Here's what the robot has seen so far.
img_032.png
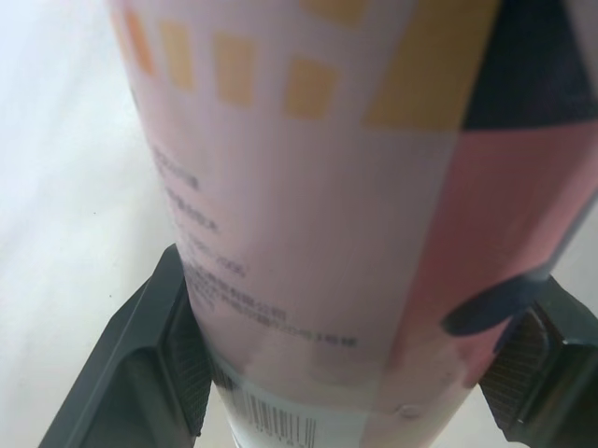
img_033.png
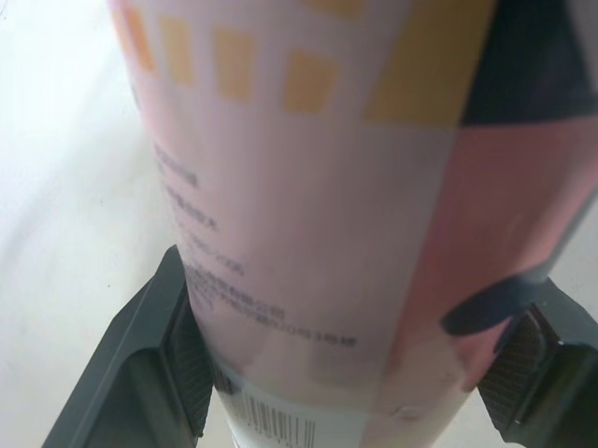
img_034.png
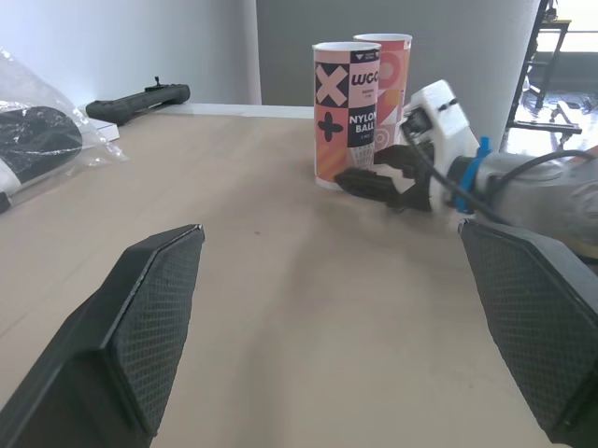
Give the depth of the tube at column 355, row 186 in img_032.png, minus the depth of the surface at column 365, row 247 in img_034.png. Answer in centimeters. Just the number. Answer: -28.1
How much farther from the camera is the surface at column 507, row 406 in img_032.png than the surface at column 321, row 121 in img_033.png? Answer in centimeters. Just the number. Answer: 2.6
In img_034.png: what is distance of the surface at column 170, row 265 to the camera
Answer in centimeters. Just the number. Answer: 7.7
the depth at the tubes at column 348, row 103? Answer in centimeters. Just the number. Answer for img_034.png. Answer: 39.5
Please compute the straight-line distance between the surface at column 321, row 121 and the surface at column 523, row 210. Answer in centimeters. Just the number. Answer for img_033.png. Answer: 2.9
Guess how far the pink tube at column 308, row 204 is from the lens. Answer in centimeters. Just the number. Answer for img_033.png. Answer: 4.4
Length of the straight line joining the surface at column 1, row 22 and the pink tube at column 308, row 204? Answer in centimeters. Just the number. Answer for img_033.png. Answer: 28.7
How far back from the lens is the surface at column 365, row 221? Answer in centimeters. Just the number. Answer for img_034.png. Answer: 36.3
